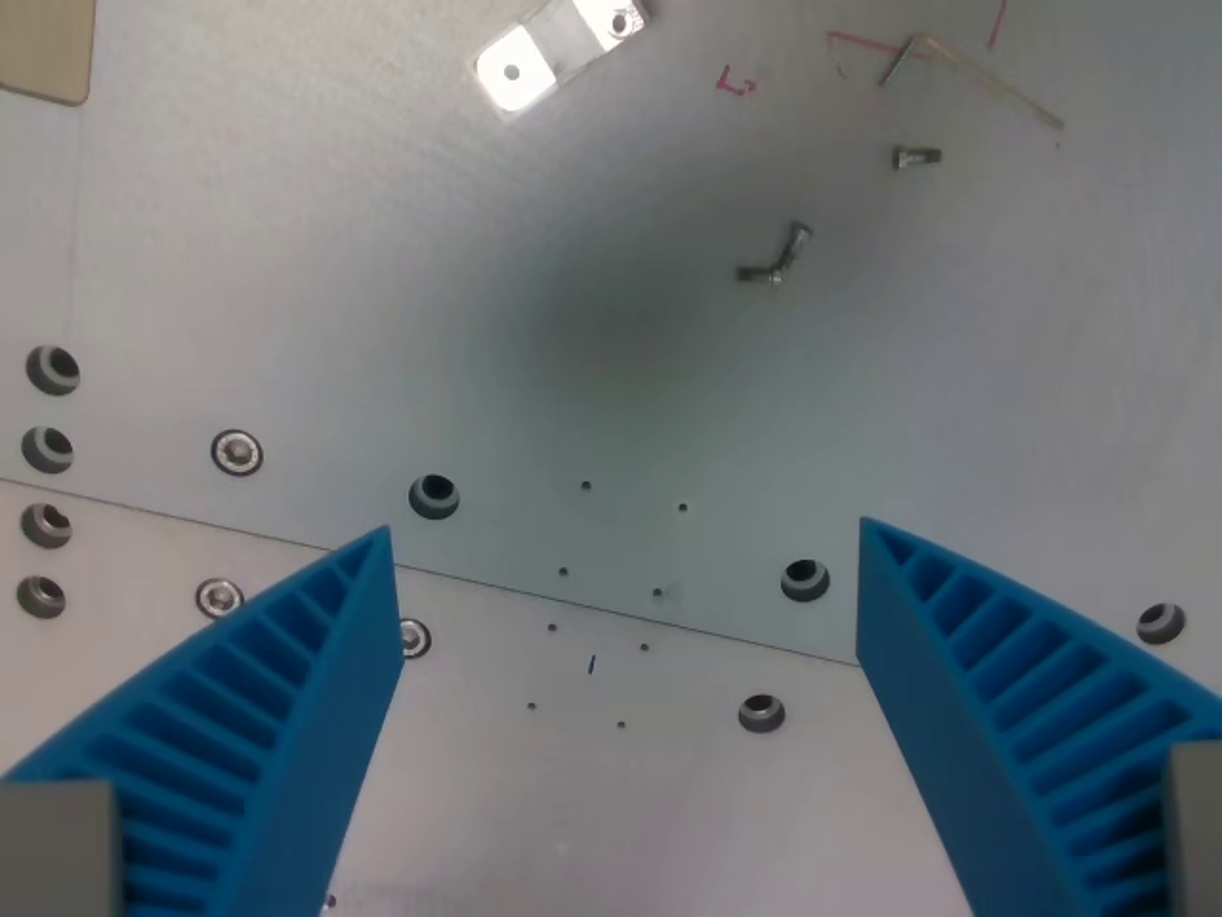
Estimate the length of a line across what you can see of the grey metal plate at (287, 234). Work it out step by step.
Actual size ~ 15.7 cm
Edge pixels: (611, 56), (611, 608)
Size in the image = 608 - 56 = 552 px
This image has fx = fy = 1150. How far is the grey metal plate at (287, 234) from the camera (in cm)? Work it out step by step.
Distance = focal length * actual size / size in the image = 1150 * 15.7 / 552 = 32.7 cm
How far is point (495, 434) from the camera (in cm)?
32.5
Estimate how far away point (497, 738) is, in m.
0.369
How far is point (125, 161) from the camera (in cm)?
29.1
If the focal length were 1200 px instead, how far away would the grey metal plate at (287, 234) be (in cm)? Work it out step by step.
Distance = focal length * actual size / size in the image = 1200 * 15.7 / 552 = 34.1 cm
